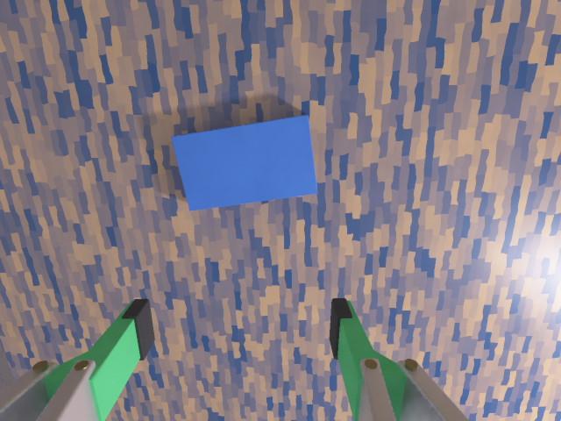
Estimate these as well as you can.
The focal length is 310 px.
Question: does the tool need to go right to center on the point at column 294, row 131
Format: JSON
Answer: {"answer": true}

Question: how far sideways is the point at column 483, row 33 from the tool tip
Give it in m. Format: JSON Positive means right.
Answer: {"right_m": 0.273}

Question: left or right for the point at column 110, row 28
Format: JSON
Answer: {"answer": "left"}

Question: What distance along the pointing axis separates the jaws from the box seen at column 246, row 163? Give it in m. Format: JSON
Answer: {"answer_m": 0.278}

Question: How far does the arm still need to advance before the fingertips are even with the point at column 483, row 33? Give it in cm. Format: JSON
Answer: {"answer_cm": 29.1}

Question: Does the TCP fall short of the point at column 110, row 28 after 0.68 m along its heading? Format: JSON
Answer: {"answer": false}

